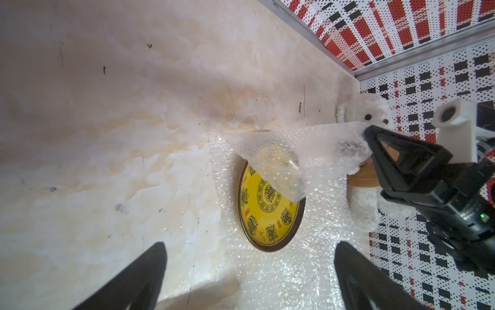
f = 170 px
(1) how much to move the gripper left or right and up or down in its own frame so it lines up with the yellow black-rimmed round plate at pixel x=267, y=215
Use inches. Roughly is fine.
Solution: 1in to the right, 4in down
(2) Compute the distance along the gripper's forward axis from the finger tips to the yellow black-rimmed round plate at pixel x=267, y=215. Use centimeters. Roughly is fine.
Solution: roughly 14cm
